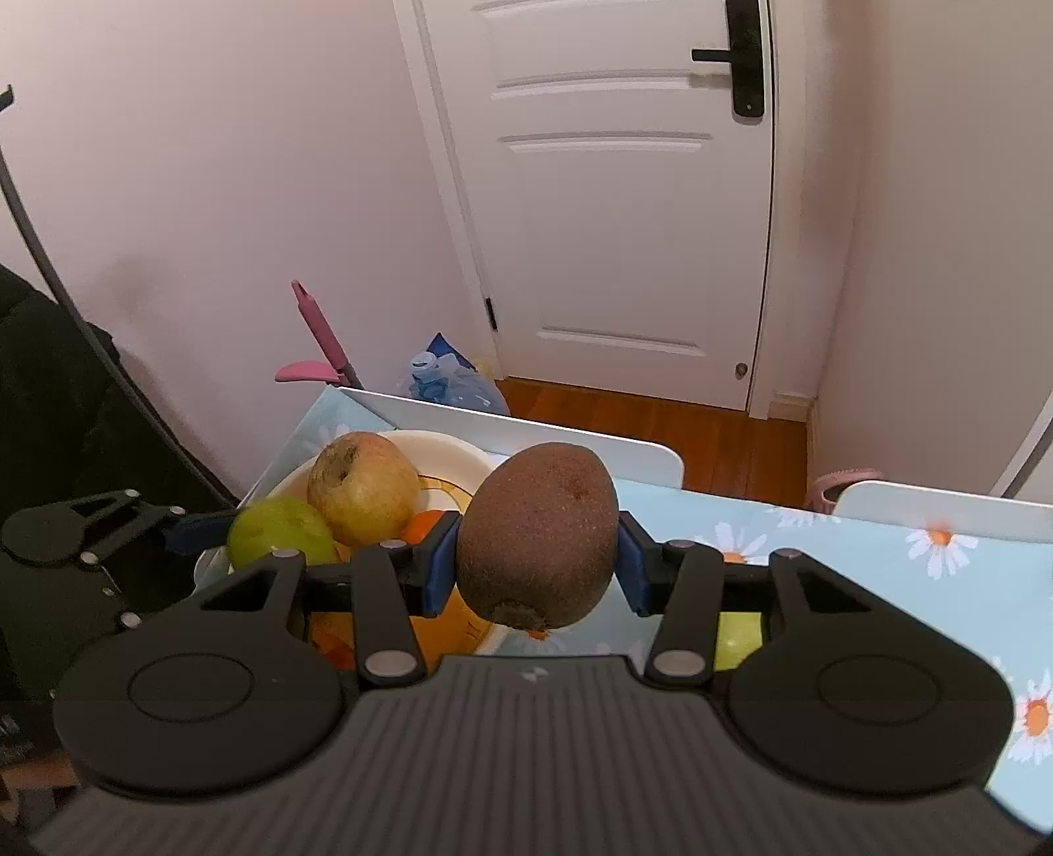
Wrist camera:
<question>Does a 8 centimetres opening suffice to grasp the kiwi seen at (539, 527) across its width? Return a boolean.</question>
<answer>true</answer>
<question>Quick one: the blotchy yellow apple seen at (363, 486) or the green apple seen at (276, 521), which is farther out from the camera?</question>
<answer>the blotchy yellow apple</answer>
<question>So how far away from us is the kiwi seen at (539, 527) in this picture? No need to be exact. Write numbers in words.</question>
<answer>twelve centimetres</answer>
